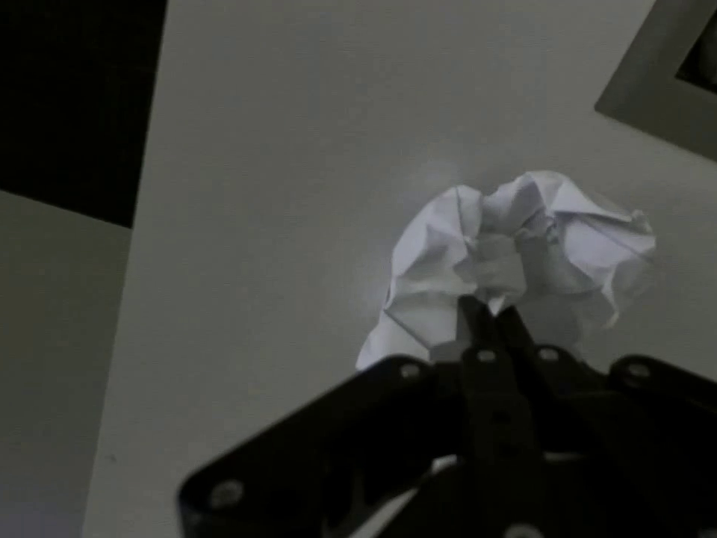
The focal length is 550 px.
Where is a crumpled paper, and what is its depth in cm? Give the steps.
Position in the image: (500, 262)
Edge pixels: (390, 276), (654, 251)
Size in the image = sqrt((654 - 390)^2 + (276 - 251)^2) = 265 px
True size ≈ 8.0 cm
Distance = focal length * true size / size in the image = 550 * 8.0 / 265 = 16.6 cm
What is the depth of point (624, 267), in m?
0.160
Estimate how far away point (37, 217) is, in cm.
94.9
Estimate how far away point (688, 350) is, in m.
0.223
